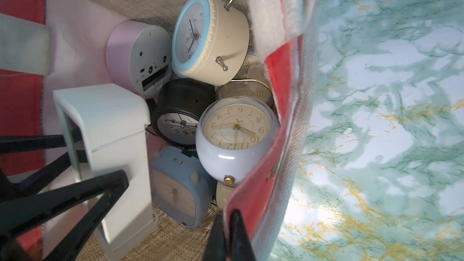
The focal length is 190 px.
Input: If the pale blue bezel near [202, 38] rolls and bumps the white digital alarm clock near [111, 123], does the white digital alarm clock near [111, 123] get pushed right or left as the camera sees it?
Output: left
Input: Suppose a toy car drives from the white digital alarm clock near [111, 123] straight to the photo's left side. Does it have to cross the middle of the photo?
Output: no
Input: If a robot wrongly reported which side of the pink round clock near [137, 55] the cream dial near [232, 136] is on, what did it report, right or left?
Output: left
Input: Would a camera move just long enough to touch the white digital alarm clock near [111, 123] be too short to touch the pink round clock near [137, 55]?
Output: yes
Input: In top-left-origin pixel coordinates, is the y of the pale blue bezel near [202, 38] minus the y of the black round clock near [179, 115] positive or negative?
Output: negative
Input: To centre the pink round clock near [137, 55] in the photo, should the pink round clock near [137, 55] be slid right or left, as seen from the camera?
Output: right
